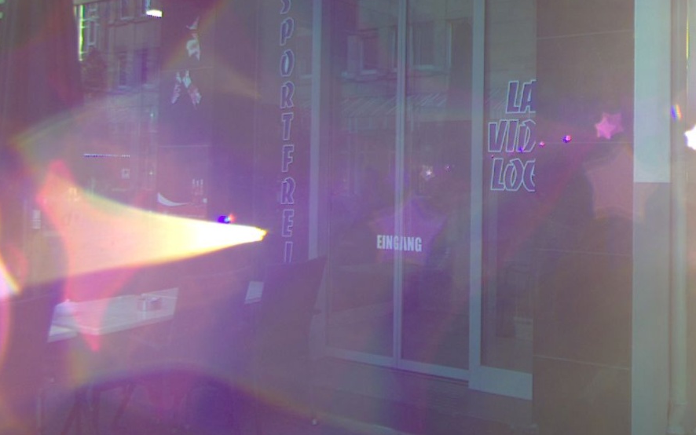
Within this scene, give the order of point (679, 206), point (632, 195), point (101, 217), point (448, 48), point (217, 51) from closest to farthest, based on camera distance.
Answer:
1. point (632, 195)
2. point (679, 206)
3. point (217, 51)
4. point (448, 48)
5. point (101, 217)

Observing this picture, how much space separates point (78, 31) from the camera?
405cm

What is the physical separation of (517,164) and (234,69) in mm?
2248

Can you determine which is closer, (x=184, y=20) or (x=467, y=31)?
(x=184, y=20)

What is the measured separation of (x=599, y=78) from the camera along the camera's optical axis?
140 inches

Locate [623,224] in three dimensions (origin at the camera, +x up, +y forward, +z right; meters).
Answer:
(-0.03, 3.52, 1.28)

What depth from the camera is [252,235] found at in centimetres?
565

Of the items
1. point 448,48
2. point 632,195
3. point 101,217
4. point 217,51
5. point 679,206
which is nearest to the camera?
point 632,195

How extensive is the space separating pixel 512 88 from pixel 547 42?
0.60 m

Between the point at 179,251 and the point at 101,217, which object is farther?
the point at 101,217

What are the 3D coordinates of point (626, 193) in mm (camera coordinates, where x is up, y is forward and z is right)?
(104, 3509, 1304)

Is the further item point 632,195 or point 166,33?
point 166,33

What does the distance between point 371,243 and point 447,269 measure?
2.45 ft

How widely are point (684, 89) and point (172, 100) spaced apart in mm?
3436

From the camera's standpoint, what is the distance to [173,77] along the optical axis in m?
5.58

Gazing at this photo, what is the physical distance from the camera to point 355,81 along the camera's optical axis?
6.70 metres

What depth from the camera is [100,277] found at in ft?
19.3

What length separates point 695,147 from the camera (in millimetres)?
4140

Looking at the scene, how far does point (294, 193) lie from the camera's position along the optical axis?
558cm

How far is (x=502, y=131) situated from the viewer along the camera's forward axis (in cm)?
437

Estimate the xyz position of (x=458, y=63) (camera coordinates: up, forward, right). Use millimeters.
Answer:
(1330, 6900, 999)

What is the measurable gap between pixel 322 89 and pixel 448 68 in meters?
2.02

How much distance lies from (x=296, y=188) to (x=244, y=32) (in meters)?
1.11
